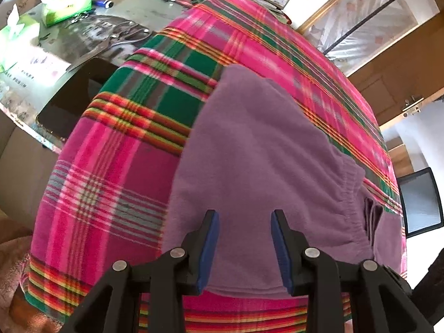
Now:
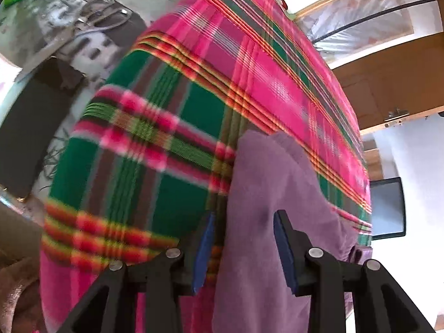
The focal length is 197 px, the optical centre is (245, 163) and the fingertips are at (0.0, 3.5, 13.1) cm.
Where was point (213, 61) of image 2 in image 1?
[208, 41]
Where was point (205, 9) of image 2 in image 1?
[202, 15]
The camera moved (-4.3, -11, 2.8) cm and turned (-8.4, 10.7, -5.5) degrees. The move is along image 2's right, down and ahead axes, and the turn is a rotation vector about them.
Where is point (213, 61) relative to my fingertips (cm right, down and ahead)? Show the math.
Same point in image 1: (208, 41)
Lens distortion: too large to triangulate
Depth by eye ≈ 16.3 cm
Right of the camera ≈ -3.0 cm
Down from the camera ≈ -9.4 cm
From the fingertips = (right, down, depth) - fingertips = (-3.0, -9.4, 16.3) - (0.0, 3.5, 13.1) = (-3.0, -12.9, 3.2) cm
Is that point where the fingertips would close? no
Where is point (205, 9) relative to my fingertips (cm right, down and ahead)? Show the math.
Same point in image 1: (202, 15)
Lens distortion: too large to triangulate
Depth by eye ≈ 16.9 cm
Right of the camera ≈ -4.5 cm
Down from the camera ≈ -17.4 cm
From the fingertips = (right, down, depth) - fingertips = (-4.5, -17.4, 16.9) - (0.0, 3.5, 13.1) = (-4.5, -20.9, 3.8) cm
Is that point where the fingertips would close? no
